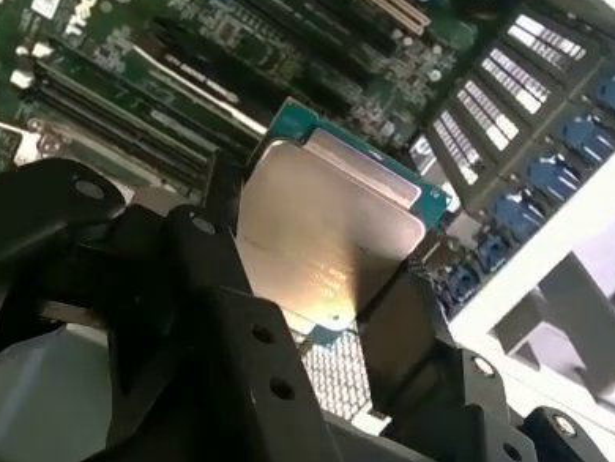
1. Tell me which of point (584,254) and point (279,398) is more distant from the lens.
Point (584,254)
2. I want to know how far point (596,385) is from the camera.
12.9 in
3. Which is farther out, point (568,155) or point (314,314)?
Point (568,155)
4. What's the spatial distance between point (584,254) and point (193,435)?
16.5 in
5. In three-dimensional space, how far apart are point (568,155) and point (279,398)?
8.4 in
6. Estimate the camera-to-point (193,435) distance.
3.0 in
